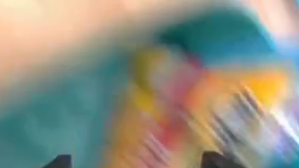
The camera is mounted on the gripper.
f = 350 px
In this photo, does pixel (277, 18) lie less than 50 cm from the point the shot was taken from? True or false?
True.
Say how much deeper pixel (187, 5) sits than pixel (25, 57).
4 cm.
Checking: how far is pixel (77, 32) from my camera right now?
21 cm.
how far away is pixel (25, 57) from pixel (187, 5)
11 cm.
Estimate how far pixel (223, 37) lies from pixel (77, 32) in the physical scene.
10 cm.
